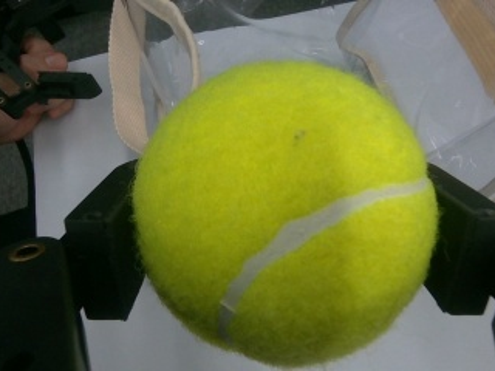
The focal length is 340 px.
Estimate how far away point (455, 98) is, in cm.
35.8
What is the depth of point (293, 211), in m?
0.050
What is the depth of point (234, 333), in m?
0.056
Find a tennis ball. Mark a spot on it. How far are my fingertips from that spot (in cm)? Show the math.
Where the fingertips would meet: at (275, 204), depth ~ 11.2 cm
Tennis ball: at (285, 209), depth ~ 5.0 cm
Ahead = object depth - fingertip depth = 5.0 - 11.2 = -6.2 cm
Right of the fingertips ~ -0.3 cm
Down from the fingertips ~ -0.3 cm
Total distance = sqrt(ahead**2 + right**2 + down**2) = sqrt((-6.2)**2 + (-0.3)**2 + (-0.3)**2) = 6.2 cm
